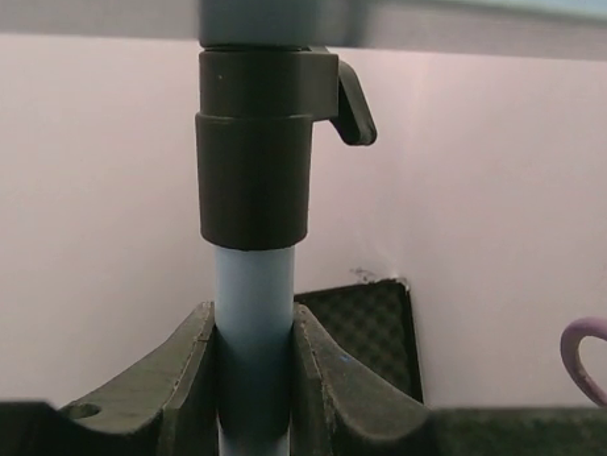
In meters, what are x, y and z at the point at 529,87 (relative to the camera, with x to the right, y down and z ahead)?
(0.238, -0.147, 0.571)

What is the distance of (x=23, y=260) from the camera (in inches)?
20.81

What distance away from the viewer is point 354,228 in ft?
2.433

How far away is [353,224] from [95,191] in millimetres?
351

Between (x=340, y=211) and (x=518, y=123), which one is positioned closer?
(x=518, y=123)

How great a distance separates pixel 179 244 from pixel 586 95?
513mm

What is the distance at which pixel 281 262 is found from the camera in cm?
11.2

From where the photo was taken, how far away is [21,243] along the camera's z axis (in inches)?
20.65

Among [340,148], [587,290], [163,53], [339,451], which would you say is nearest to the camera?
[339,451]

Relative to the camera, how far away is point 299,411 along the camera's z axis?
110 mm

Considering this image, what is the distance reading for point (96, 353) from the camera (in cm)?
62.9

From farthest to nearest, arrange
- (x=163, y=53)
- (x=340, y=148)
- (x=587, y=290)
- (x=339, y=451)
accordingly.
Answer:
(x=340, y=148)
(x=163, y=53)
(x=587, y=290)
(x=339, y=451)

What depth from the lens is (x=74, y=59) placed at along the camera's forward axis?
0.540m

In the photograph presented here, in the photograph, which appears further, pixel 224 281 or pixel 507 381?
pixel 507 381

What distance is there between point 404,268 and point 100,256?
39.6 centimetres

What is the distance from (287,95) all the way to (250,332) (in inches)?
2.05

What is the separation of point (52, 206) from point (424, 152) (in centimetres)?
44.4

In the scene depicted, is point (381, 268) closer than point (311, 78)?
No

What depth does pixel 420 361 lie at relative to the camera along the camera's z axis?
724 millimetres

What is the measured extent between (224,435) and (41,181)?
493mm

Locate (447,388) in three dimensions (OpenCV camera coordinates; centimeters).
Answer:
(19.5, 21.9, 71.0)

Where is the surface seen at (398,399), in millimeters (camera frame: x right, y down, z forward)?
(14, 26, 78)

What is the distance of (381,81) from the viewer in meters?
0.670
